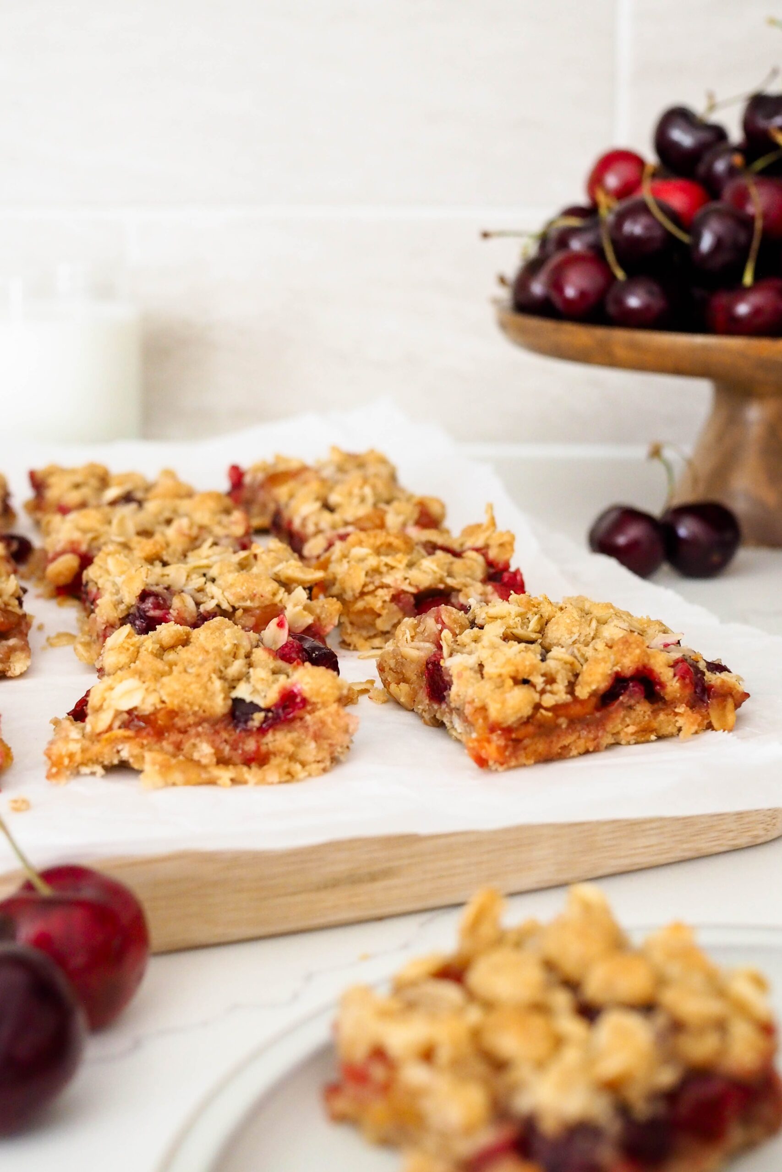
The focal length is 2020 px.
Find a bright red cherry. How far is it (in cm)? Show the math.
Pixel: (577, 284)
Endpoints: (557, 253), (597, 317)
Size in pixels = sqrt((597 - 557)^2 + (317 - 253)^2) = 75 px
Real size ≈ 2.4 cm
Distance = focal length * real size / size in pixels = 2020 * 2.4 / 75 = 64.6 cm
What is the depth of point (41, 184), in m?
0.855
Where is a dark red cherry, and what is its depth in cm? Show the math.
Pixel: (700, 538)
Endpoints: (663, 531), (739, 544)
Size in pixels = sqrt((739 - 663)^2 + (544 - 531)^2) = 77 px
Real size ≈ 2.5 cm
Distance = focal length * real size / size in pixels = 2020 * 2.5 / 77 = 65.6 cm
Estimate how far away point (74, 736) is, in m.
0.480
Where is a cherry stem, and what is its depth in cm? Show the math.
Pixel: (755, 236)
Endpoints: (749, 287), (754, 181)
Size in pixels = sqrt((754 - 749)^2 + (287 - 181)^2) = 106 px
Real size ≈ 3.4 cm
Distance = focal length * real size / size in pixels = 2020 * 3.4 / 106 = 64.8 cm
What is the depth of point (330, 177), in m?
0.863
